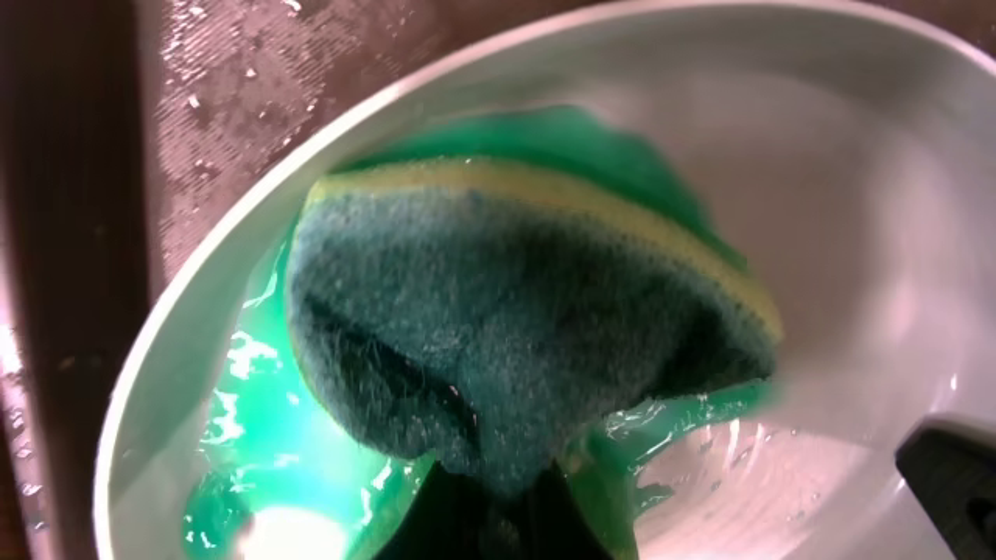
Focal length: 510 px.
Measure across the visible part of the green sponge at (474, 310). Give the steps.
Physical span: about 7.7 cm
Edges: (311, 389), (694, 205)
Apparent span = sqrt((694 - 311)^2 + (389 - 205)^2) = 425 px
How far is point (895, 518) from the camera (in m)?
0.128
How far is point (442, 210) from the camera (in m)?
0.079
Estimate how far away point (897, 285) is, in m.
0.110
